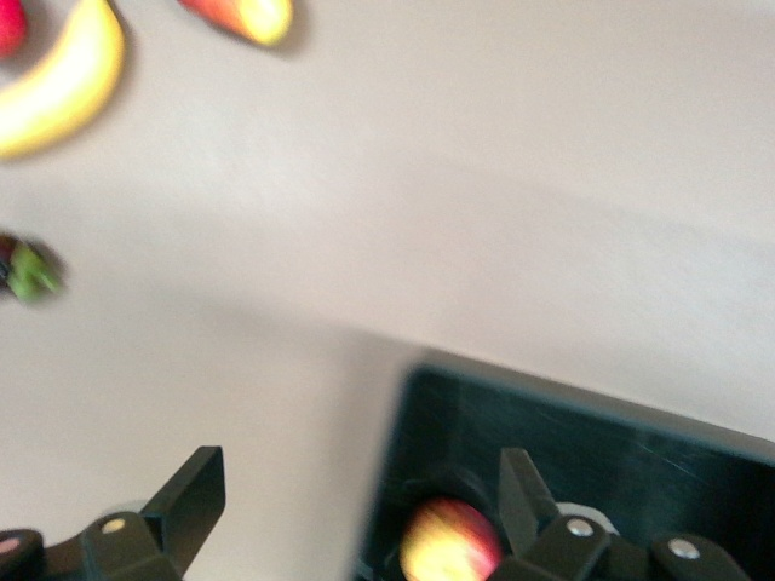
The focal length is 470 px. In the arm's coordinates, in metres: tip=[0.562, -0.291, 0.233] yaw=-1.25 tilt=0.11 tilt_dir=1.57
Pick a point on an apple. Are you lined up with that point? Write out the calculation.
Apple: pixel (448, 542)
Spot straight below the gripper: (408, 353)
Offset right in the image ~ 0.032 m
Offset up in the image ~ -0.130 m
Image right, in the arm's axes = (cos(yaw), sin(yaw)) = (cos(-1.25), sin(-1.25)) = (0.315, -0.949)
Image up, in the arm's axes = (-sin(yaw), cos(yaw)) = (0.949, 0.315)
Move = offset right * image right + offset up * image up = 0.032 * (0.315, -0.949) + (-0.130) * (0.949, 0.315) = (-0.113, -0.071) m
New position = tip + move = (0.562, -0.291) + (-0.113, -0.071) = (0.449, -0.362) m
Distance to move = sqrt((-0.113)**2 + (-0.071)**2) = 0.133 m
Lined up (within 0.02 m)? 0.133 >= 0.02, so no
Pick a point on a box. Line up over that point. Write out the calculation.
Box: pixel (581, 437)
Spot straight below the gripper: (408, 353)
Offset right in the image ~ 0.142 m
Offset up in the image ~ -0.069 m
Image right, in the arm's axes = (cos(yaw), sin(yaw)) = (cos(-1.25), sin(-1.25)) = (0.315, -0.949)
Image up, in the arm's axes = (-sin(yaw), cos(yaw)) = (0.949, 0.315)
Move = offset right * image right + offset up * image up = 0.142 * (0.315, -0.949) + (-0.069) * (0.949, 0.315) = (-0.021, -0.156) m
New position = tip + move = (0.562, -0.291) + (-0.021, -0.156) = (0.541, -0.447) m
Distance to move = sqrt((-0.021)**2 + (-0.156)**2) = 0.157 m
Lined up before moving (within 0.02 m)? 0.157 >= 0.02, so no
